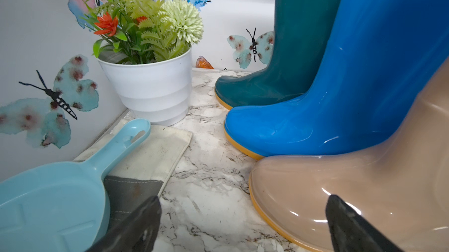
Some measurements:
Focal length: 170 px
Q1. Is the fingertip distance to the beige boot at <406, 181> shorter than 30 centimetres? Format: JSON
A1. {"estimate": true}

